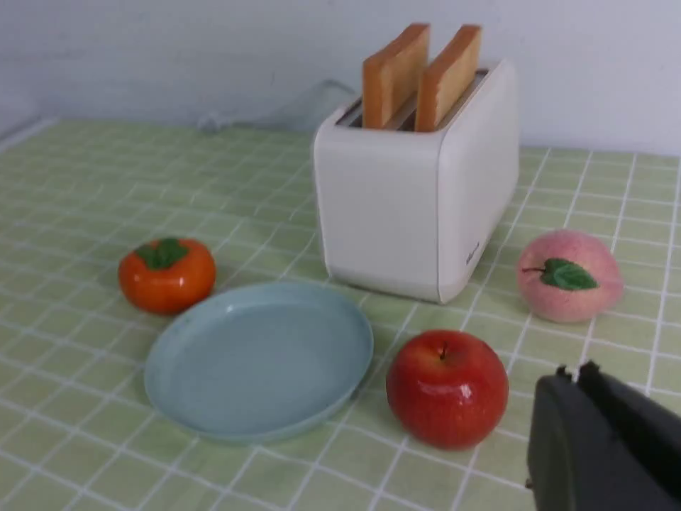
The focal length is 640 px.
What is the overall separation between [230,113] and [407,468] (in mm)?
729

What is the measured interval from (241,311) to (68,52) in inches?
30.04

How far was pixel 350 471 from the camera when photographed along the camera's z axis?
44.0 centimetres

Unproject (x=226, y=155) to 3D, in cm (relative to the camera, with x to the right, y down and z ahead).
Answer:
(-16.1, -14.1, 91.0)

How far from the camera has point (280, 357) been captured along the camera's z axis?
0.539 meters

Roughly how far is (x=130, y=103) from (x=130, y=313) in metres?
0.610

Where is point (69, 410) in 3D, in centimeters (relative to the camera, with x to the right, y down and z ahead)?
(-22.1, 12.7, 51.9)

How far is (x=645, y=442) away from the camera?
90 millimetres

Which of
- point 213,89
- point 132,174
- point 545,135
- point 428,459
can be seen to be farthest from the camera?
point 213,89

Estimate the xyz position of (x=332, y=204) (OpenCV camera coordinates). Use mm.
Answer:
(-7, -42, 533)

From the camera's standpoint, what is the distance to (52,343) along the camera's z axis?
1.957 ft

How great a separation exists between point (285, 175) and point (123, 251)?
23.0cm

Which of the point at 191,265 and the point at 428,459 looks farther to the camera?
the point at 191,265

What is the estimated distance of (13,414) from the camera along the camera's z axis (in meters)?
0.524

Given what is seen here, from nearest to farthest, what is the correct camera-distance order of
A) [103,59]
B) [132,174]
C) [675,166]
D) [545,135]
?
[675,166] → [545,135] → [132,174] → [103,59]

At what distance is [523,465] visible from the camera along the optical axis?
0.429 m

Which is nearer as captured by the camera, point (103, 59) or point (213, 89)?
point (213, 89)

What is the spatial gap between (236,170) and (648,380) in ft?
1.865

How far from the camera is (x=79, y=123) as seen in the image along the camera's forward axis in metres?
1.113

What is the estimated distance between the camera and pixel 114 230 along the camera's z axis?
0.769 metres

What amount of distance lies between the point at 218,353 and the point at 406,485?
0.205m

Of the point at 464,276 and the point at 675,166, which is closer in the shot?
the point at 464,276

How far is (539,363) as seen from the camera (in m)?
0.504
